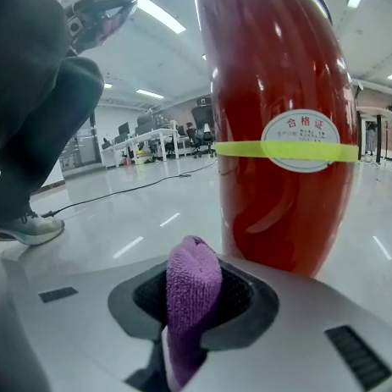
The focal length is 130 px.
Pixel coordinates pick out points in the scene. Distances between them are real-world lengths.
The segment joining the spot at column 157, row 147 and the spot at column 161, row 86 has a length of 9 feet.
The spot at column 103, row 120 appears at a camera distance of 13 feet.
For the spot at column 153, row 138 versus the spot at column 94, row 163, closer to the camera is the spot at column 153, row 138.
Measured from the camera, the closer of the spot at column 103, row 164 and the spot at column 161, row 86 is the spot at column 161, row 86.
